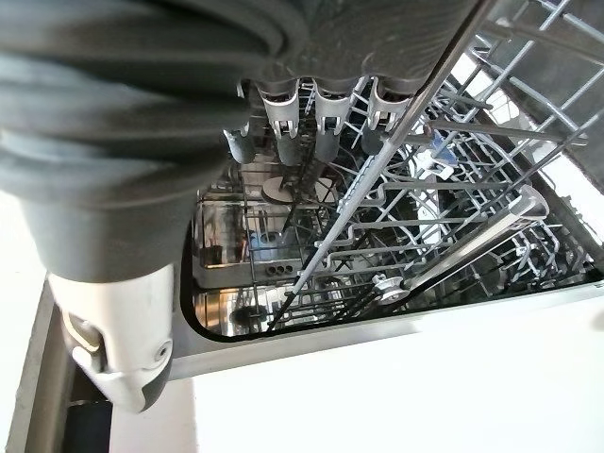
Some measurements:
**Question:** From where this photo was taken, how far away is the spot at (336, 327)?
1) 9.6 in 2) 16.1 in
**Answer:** 1

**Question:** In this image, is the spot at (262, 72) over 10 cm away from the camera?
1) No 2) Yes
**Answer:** 1

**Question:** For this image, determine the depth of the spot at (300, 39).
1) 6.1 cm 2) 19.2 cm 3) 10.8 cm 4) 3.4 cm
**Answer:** 1

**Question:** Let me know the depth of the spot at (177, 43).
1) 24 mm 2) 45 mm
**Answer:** 2

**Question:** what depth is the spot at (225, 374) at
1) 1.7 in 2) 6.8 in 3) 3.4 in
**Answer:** 2

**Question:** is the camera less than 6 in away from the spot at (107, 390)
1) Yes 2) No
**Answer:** 1

